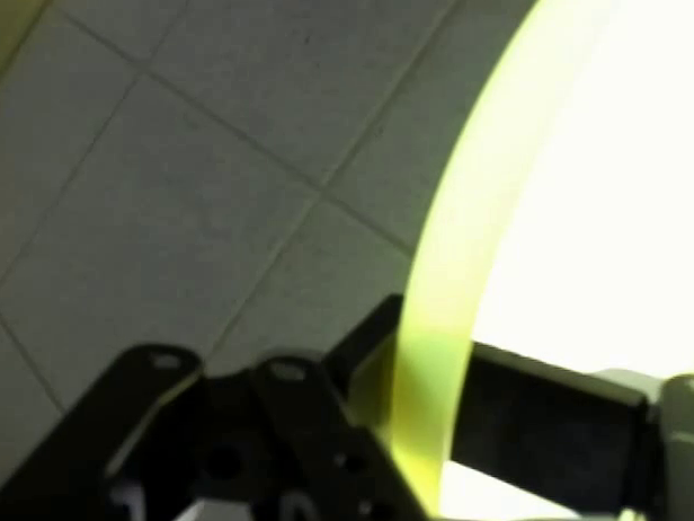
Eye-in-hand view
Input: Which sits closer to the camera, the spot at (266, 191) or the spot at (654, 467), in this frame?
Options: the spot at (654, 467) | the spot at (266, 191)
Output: the spot at (654, 467)
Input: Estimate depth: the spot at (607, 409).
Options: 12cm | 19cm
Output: 12cm
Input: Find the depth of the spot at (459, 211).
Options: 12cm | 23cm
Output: 12cm
